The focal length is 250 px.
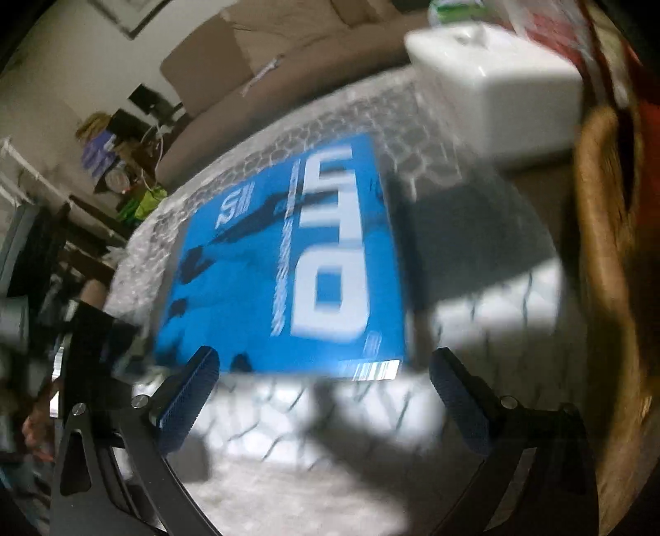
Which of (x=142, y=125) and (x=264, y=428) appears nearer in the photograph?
(x=264, y=428)

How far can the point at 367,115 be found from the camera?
0.933ft

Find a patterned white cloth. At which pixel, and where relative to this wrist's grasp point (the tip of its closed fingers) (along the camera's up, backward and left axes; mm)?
(474, 313), offset (12, -3, -89)

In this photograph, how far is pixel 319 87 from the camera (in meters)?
0.70

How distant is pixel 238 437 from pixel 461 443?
0.16 meters

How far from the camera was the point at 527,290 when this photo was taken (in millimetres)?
119

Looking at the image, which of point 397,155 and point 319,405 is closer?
point 319,405

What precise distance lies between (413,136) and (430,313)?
188mm

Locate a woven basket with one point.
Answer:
(606,231)

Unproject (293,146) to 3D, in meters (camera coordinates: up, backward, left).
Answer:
(0.183, -0.331, 0.044)

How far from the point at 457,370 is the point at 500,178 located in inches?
6.11

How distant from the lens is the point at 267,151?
14.36 inches

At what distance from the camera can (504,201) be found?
14.7 centimetres

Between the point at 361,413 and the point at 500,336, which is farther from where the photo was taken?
the point at 361,413

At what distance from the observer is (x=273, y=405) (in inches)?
6.61

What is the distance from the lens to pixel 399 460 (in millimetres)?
113

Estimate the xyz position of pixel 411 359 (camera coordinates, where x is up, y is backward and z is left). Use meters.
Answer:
(-0.051, -0.140, -0.052)

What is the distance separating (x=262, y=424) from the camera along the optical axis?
164 mm

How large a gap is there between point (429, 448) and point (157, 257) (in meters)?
0.49
